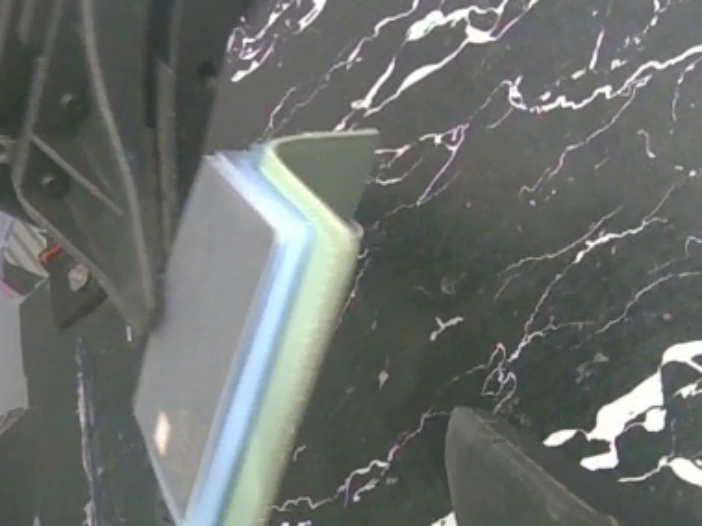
depth of the spot at pixel x=554, y=343: 30.7 cm
depth to the spot at pixel x=519, y=406: 30.5 cm
depth at the spot at pixel x=539, y=160: 34.2 cm
closest between the spot at pixel x=328, y=495 and the spot at pixel x=32, y=293: the spot at pixel x=328, y=495
